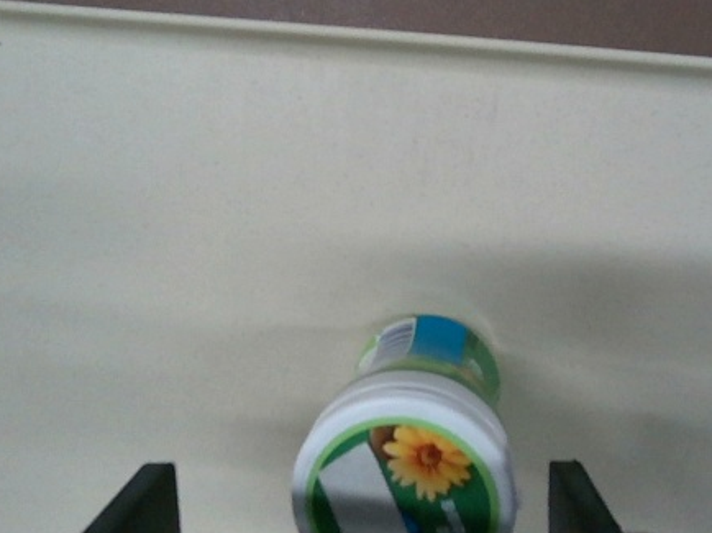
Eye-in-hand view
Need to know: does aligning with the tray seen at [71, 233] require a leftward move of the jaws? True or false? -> True.
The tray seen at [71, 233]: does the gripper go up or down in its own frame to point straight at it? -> up
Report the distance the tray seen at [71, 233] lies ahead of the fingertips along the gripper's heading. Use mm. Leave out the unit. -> 89
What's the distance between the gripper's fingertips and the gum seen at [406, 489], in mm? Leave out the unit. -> 16
